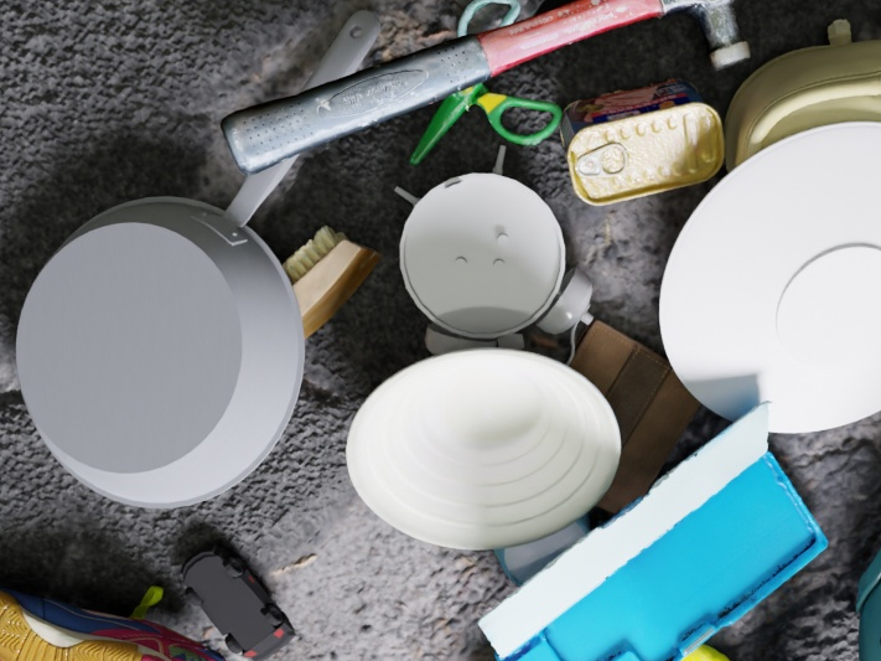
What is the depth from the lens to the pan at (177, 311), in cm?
71.7
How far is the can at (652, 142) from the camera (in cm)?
73.4
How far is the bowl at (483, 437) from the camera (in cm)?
75.4
